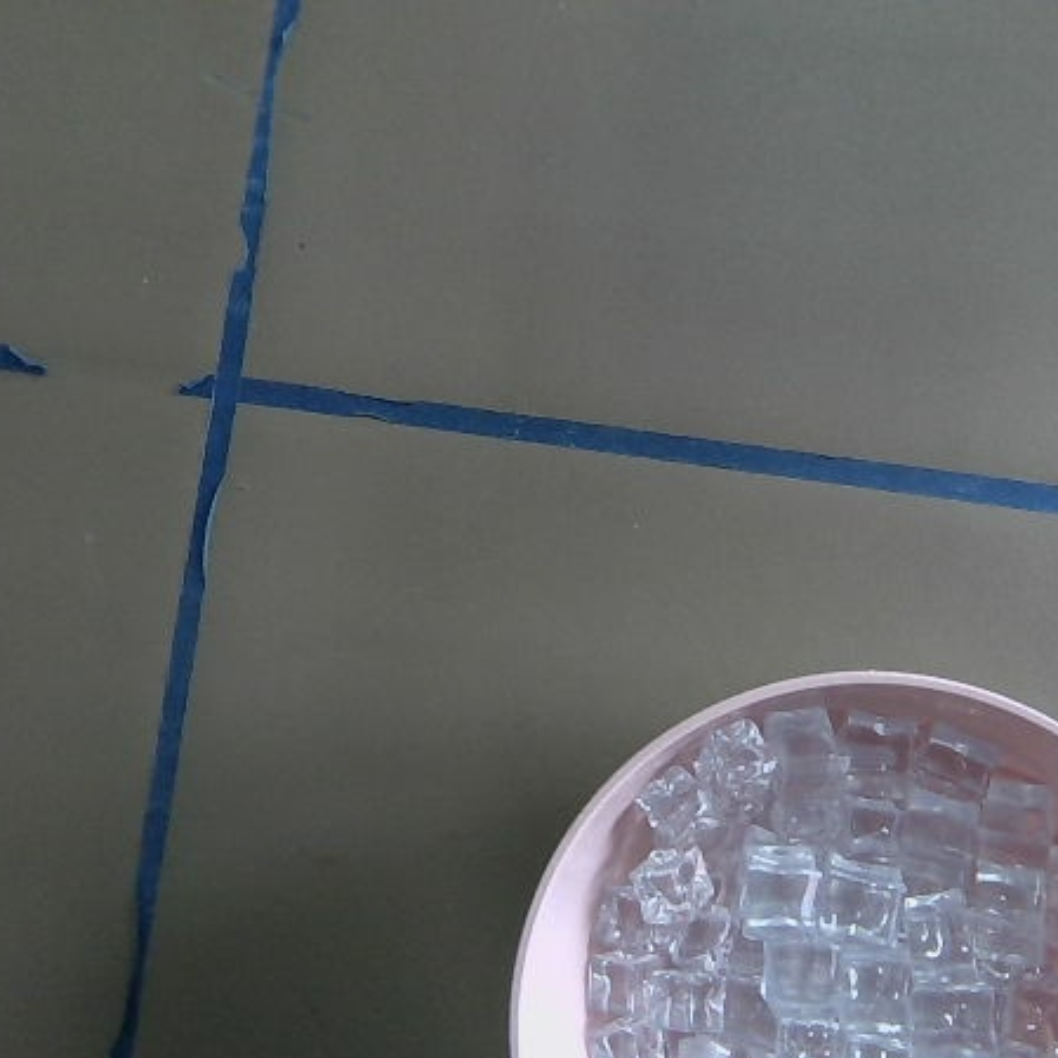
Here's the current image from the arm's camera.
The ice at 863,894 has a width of 1.0 inches.
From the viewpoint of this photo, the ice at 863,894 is 13.5 inches away.
